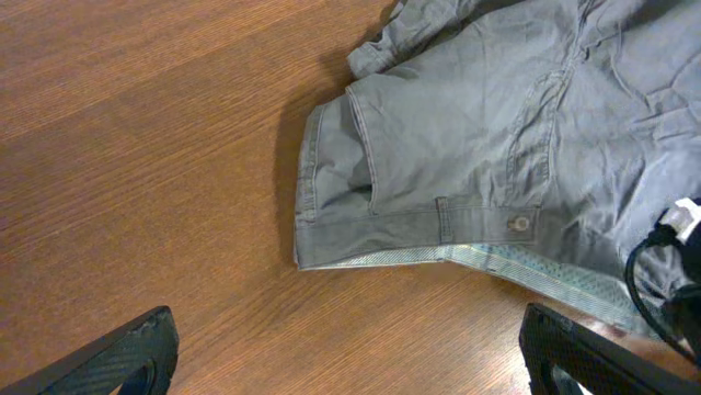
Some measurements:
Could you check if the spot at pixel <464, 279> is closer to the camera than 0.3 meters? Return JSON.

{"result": false}

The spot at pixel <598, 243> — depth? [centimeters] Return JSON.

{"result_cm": 38}

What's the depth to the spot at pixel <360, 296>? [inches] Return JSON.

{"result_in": 14}

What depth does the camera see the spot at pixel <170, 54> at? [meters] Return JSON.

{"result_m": 0.37}

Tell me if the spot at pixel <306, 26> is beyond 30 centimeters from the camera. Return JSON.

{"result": true}

